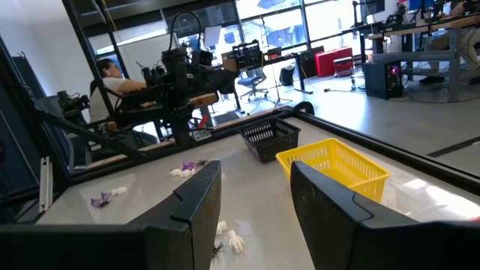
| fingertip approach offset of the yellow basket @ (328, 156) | 30.2 cm |
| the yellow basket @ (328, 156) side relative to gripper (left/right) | right |
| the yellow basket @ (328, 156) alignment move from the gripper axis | 14.8 cm right / 13.5 cm down |
